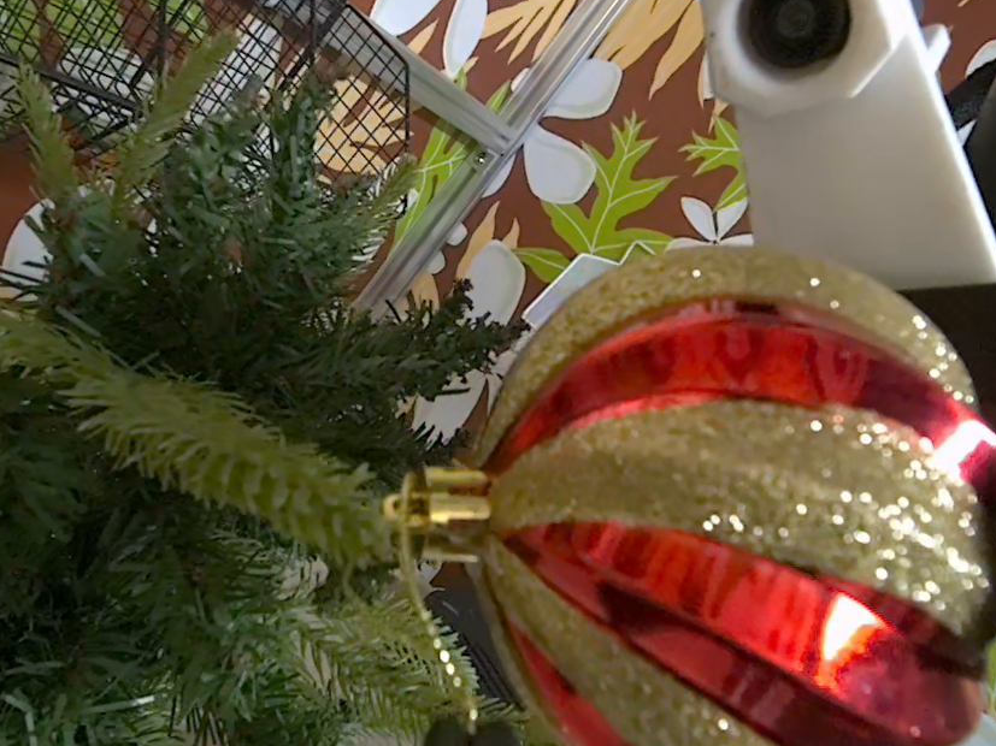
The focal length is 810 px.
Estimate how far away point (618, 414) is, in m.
0.10
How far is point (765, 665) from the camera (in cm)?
8.7
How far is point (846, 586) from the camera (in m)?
0.09
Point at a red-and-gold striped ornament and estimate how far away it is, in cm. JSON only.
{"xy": [741, 455], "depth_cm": 8.9}
